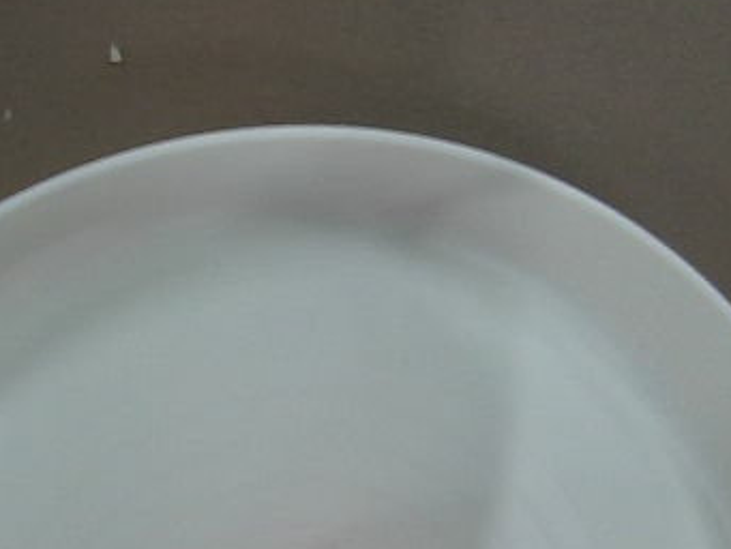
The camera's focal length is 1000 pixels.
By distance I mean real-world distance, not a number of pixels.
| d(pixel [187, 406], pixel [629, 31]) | 99 mm |
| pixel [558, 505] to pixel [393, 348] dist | 40 mm |
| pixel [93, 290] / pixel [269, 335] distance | 29 mm |
